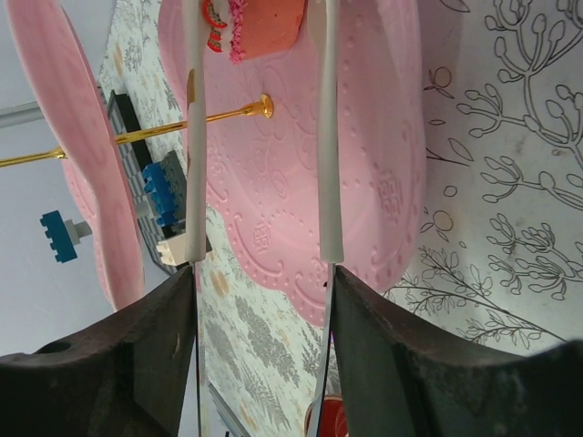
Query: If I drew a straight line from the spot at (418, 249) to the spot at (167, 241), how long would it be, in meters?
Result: 0.335 meters
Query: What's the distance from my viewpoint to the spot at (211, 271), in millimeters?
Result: 511 millimeters
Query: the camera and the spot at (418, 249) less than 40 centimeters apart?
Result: Yep
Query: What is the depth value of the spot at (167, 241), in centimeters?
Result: 44.6 centimeters
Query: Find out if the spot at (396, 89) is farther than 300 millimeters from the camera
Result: Nope
